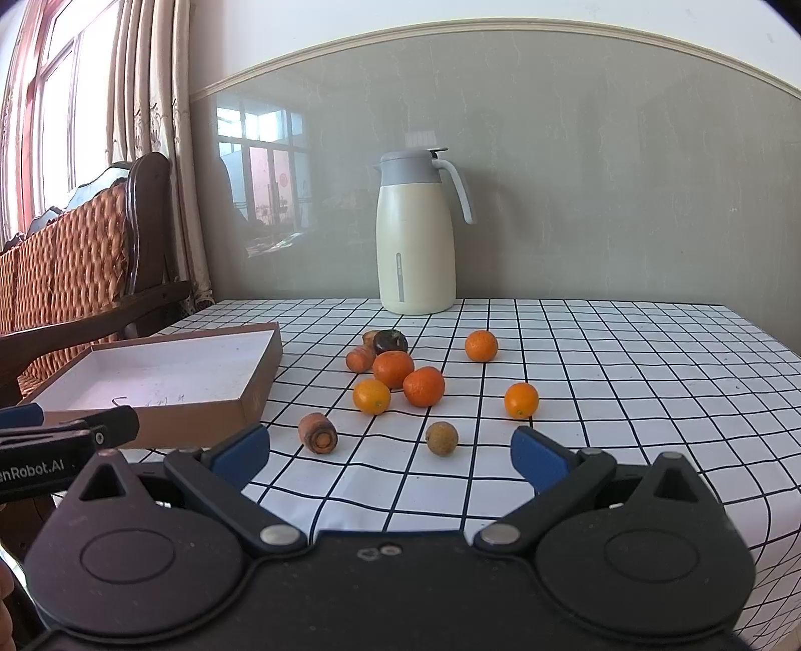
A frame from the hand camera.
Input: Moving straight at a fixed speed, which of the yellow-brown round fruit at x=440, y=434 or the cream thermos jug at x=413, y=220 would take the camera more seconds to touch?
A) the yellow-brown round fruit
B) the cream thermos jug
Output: B
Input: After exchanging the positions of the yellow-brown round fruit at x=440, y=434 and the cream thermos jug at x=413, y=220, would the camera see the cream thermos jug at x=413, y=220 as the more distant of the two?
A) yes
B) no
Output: B
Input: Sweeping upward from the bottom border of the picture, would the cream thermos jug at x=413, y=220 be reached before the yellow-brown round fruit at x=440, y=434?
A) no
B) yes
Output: A
